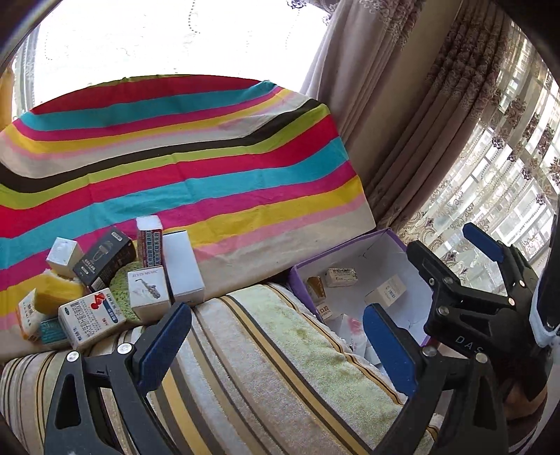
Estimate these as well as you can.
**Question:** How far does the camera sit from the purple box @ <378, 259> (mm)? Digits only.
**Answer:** 506

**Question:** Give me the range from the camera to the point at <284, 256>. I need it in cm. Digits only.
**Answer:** 32.6

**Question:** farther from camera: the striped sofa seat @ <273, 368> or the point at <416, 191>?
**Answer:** point at <416, 191>

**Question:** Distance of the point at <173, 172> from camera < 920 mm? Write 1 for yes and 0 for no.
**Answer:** 1

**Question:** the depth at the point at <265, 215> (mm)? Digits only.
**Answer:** 368

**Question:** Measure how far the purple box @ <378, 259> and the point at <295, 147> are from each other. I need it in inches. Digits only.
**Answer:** 14.0

